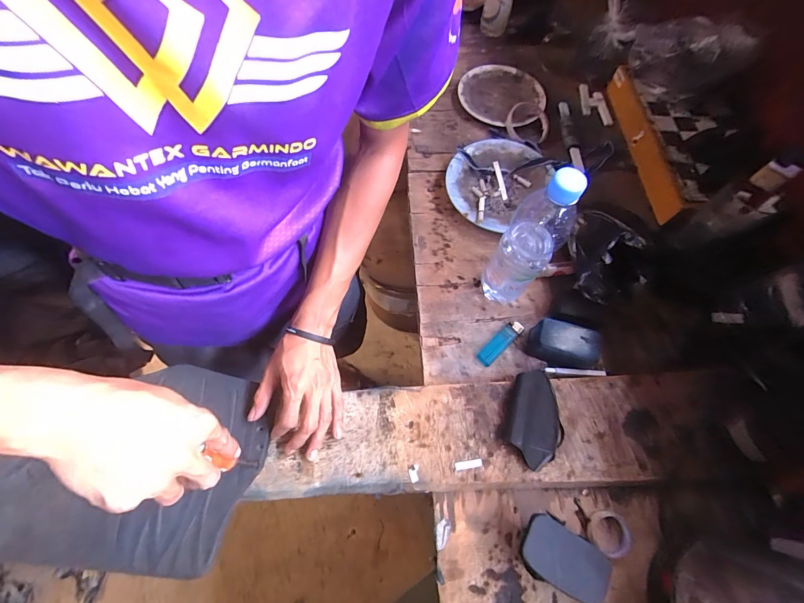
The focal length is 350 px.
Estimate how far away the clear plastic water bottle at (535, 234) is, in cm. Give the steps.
Edge pixels: (574, 167), (500, 303)
Physical size ≈ 19.3 cm
Apparent size = √((574 - 500)² + (303 - 167)²) = 155 px
Distance = focal length · physical size / apparent size = 350 · 19.3 / 155 = 43.6 cm
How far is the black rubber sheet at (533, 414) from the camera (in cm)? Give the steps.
Edge pixels: (519, 374), (541, 468)
Physical size ≈ 12.5 cm
Apparent size = √((541 - 519)² + (468 - 374)²) = 97 px
Distance = focal length · physical size / apparent size = 350 · 12.5 / 97 = 45.1 cm
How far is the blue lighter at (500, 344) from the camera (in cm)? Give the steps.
Edge pixels: (519, 322), (480, 362)
Physical size ≈ 8.1 cm
Apparent size = √((519 - 480)² + (362 - 322)²) = 56 px
Distance = focal length · physical size / apparent size = 350 · 8.1 / 56 = 50.6 cm
